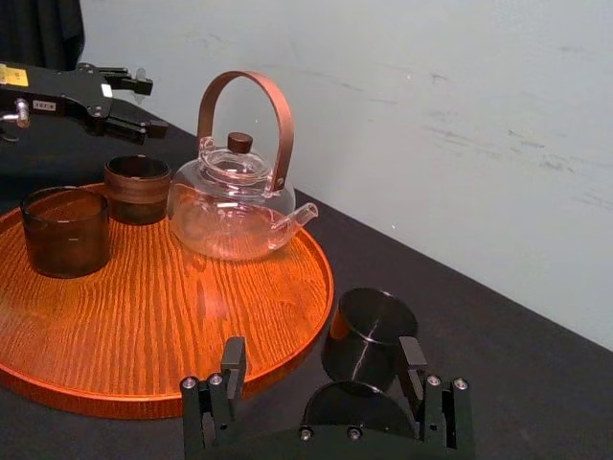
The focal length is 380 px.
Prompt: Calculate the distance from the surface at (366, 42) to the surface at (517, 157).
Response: about 247 mm

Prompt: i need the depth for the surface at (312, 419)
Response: about 227 mm

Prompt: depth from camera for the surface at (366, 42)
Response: about 506 mm

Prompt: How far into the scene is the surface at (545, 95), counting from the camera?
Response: about 407 mm

